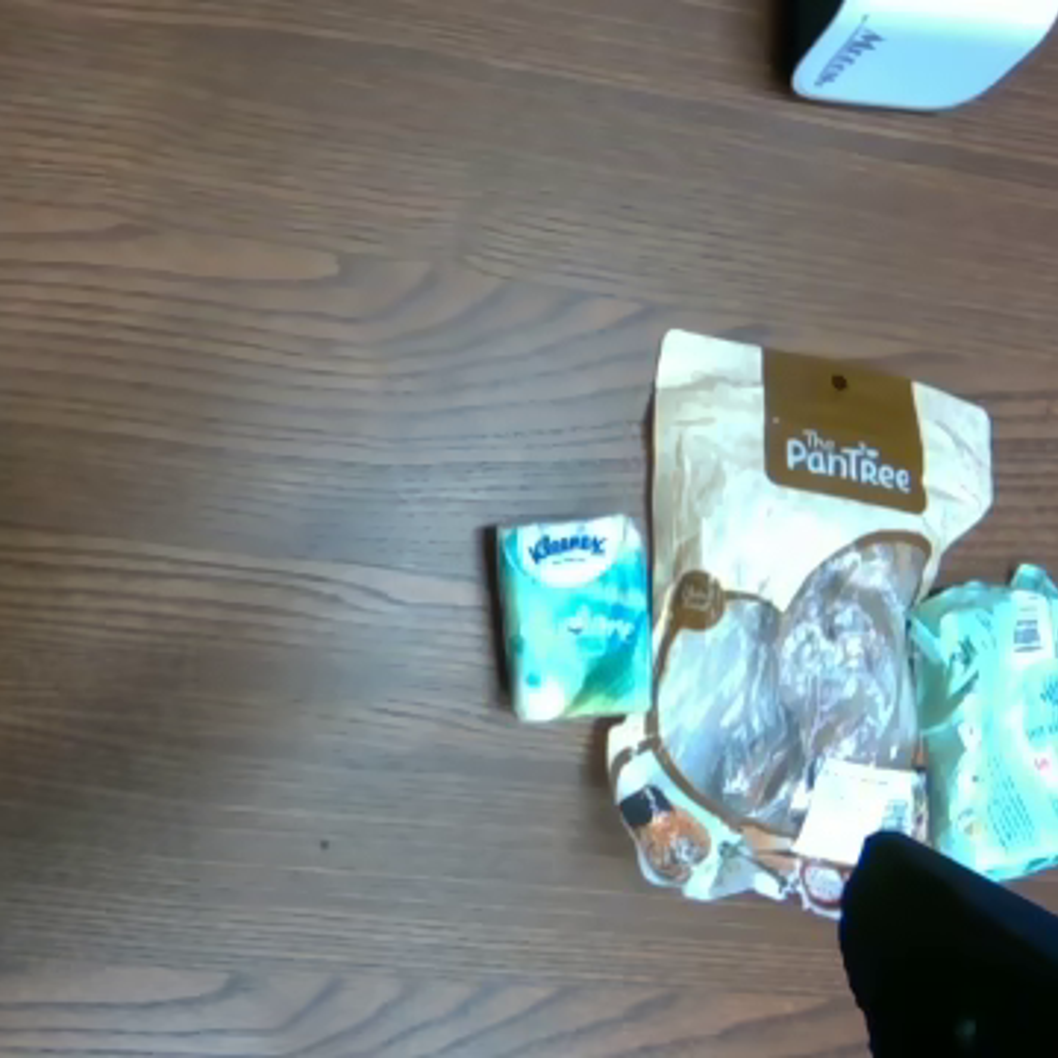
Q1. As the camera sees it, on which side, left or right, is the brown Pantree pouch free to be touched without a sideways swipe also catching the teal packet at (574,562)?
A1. right

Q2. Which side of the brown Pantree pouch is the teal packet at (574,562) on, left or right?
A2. left

